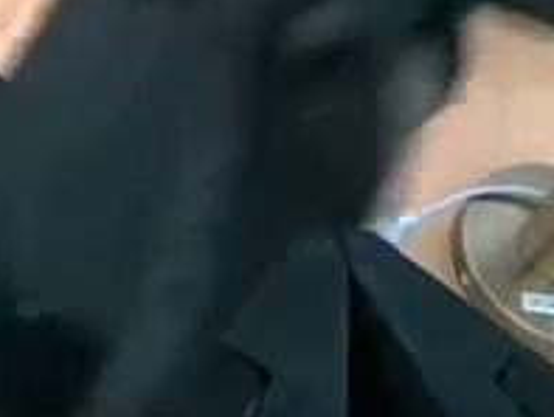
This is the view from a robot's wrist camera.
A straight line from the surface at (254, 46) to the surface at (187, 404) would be 0.06 m long.
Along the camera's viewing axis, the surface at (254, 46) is 0.12 m out.
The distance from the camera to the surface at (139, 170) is 0.13 m.
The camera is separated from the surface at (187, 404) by 0.07 m.
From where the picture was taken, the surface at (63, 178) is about 0.13 m away.
